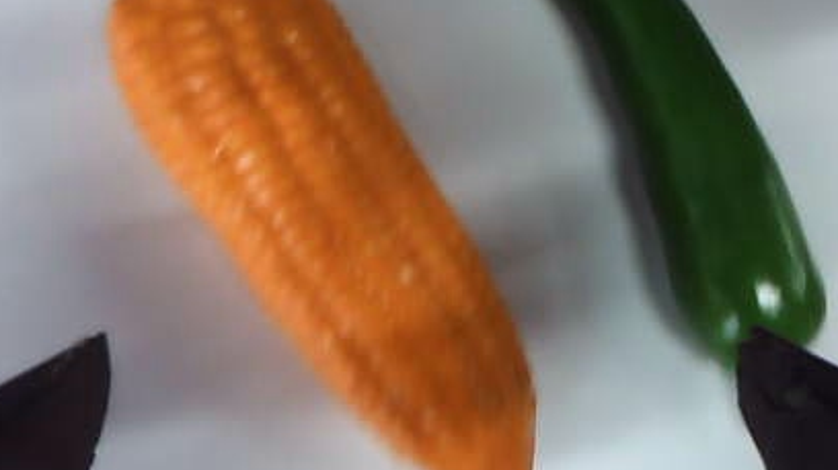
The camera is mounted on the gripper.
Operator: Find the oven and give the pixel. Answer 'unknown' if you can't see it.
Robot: unknown
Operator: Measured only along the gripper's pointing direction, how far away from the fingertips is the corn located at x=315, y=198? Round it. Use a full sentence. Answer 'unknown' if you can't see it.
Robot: In the gripper's forward direction, the gap from the tips to the corn located at x=315, y=198 measures 0.05 meters.
